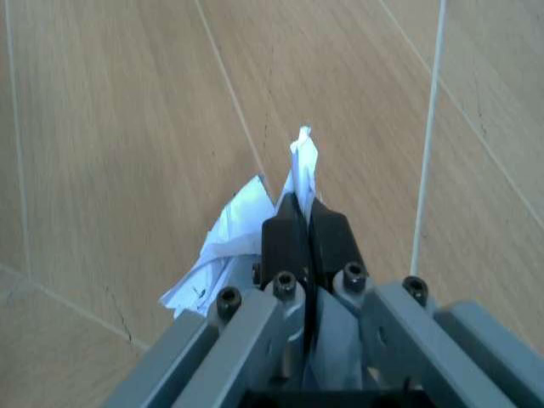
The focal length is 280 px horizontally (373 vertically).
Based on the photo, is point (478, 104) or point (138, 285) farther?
point (478, 104)

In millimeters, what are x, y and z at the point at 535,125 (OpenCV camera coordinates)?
(188, -42, 190)

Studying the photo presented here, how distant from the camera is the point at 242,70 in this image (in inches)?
7.99

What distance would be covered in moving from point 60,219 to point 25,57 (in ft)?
0.375

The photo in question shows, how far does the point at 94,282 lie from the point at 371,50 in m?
0.225

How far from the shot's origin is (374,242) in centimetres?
16.4

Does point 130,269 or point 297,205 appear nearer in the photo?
point 297,205

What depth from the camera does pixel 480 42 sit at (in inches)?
8.40

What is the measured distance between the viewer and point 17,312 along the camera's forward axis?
0.493 feet

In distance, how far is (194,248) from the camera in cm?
16.2

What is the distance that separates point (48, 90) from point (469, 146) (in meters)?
0.301

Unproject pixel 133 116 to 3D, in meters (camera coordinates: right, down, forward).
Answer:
(-0.096, -0.046, 0.190)

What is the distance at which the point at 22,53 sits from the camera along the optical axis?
20.6 cm

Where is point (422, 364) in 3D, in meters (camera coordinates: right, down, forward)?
(0.035, 0.028, 0.062)

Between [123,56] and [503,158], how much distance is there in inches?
10.95

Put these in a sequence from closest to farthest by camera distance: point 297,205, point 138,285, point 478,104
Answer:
1. point 297,205
2. point 138,285
3. point 478,104

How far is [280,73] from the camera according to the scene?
0.663 feet

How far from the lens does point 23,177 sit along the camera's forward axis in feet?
0.575

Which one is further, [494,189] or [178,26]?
[178,26]

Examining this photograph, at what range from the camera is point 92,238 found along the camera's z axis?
163 mm

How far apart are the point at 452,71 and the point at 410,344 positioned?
7.91 inches

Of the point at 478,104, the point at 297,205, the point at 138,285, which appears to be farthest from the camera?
the point at 478,104

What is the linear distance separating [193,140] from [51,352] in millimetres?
120
